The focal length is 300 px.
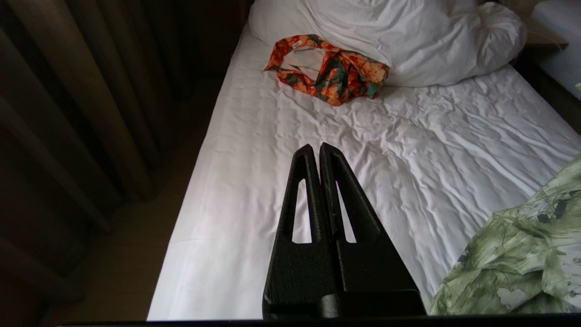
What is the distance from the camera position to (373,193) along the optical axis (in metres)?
0.738

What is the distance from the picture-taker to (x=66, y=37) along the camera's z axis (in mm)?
790

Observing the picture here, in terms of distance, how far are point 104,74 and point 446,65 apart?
121.7cm

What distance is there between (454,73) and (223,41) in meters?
1.494

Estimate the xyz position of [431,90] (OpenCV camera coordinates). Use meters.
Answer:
(0.516, -0.283, 1.060)

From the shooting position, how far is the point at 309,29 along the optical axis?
112.8cm

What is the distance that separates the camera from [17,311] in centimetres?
104.9

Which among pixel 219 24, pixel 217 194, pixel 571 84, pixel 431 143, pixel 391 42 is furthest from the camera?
pixel 219 24

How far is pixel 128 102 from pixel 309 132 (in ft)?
2.602

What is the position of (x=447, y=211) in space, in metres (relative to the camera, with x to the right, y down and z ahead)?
(0.380, 0.105, 0.699)

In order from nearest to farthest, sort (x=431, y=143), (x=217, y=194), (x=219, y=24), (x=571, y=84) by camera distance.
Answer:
(x=217, y=194) → (x=431, y=143) → (x=571, y=84) → (x=219, y=24)

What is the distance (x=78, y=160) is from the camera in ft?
3.307

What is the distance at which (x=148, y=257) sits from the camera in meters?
1.200

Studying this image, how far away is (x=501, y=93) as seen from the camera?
1034 mm

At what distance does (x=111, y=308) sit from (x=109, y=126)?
67.1cm

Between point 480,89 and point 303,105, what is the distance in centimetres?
65.3

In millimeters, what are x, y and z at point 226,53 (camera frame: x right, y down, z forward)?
(-450, -801, 2035)

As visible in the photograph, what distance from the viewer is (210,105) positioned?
77.74 inches

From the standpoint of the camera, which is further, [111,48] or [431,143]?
[111,48]

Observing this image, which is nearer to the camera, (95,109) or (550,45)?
(95,109)

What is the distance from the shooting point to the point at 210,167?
792mm

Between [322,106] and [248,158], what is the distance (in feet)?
1.108

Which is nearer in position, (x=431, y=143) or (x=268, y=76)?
(x=431, y=143)
